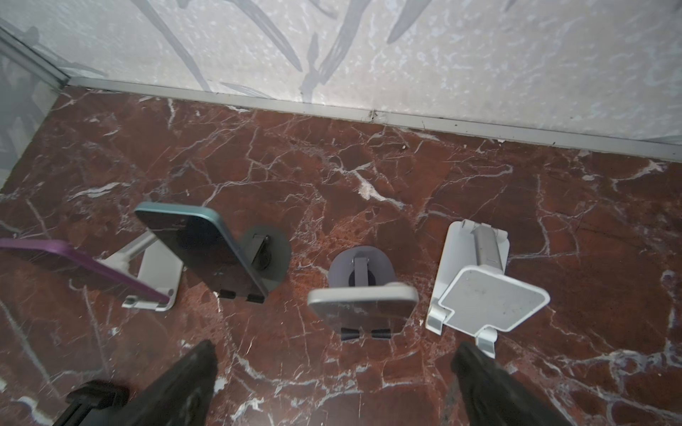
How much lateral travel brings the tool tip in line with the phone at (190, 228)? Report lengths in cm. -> 10.6 cm to the left.
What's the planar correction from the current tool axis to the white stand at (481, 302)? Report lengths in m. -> Go 0.136 m to the right and 0.076 m down.
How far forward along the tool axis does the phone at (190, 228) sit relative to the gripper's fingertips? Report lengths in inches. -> 3.9 in from the fingertips.
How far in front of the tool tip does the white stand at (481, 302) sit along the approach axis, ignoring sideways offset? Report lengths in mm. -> 96 mm forward.
